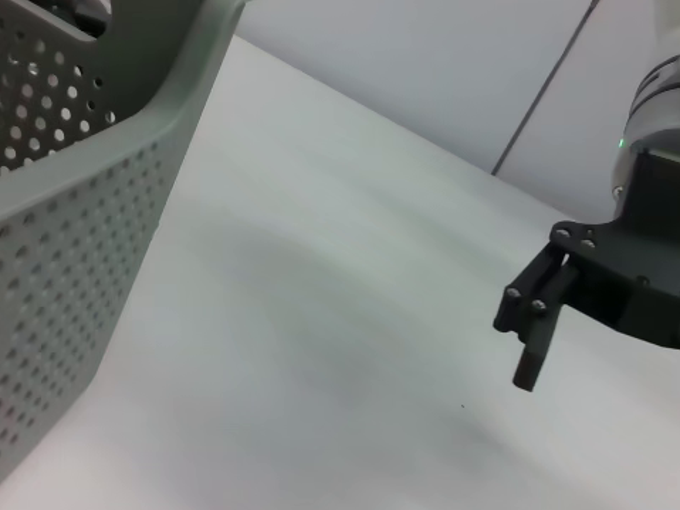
Tell me how far into the scene the spot at (433, 483) sits, measured from the camera. Answer: 42.0 centimeters
which of the spot at (483, 415) and the spot at (136, 502) does the camera see from farther away Answer: The spot at (483, 415)
Along the viewing direction, how far away is the spot at (2, 165)? Answer: 38.2 centimeters
how much deeper in the frame is the spot at (665, 233) than the spot at (173, 158) Answer: 6.4 centimeters
How far from the camera would you say the spot at (169, 304) is? Answer: 45.2 centimeters
